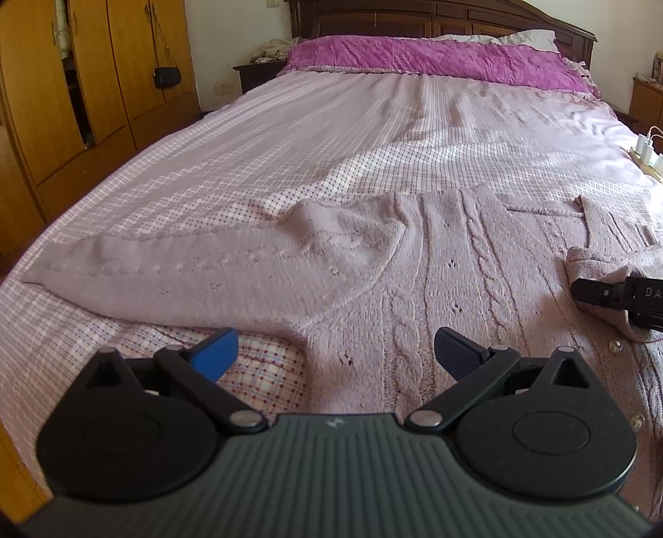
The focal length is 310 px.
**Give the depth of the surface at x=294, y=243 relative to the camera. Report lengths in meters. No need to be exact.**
Maybe 0.29 m.

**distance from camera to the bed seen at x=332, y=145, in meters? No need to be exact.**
Approximately 0.50 m.

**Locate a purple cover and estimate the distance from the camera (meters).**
x=435, y=58, 1.19 m

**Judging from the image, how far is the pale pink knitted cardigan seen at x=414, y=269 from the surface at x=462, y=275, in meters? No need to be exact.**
Estimated: 0.04 m.

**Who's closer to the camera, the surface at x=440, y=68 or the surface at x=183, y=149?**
The surface at x=183, y=149 is nearer the lens.

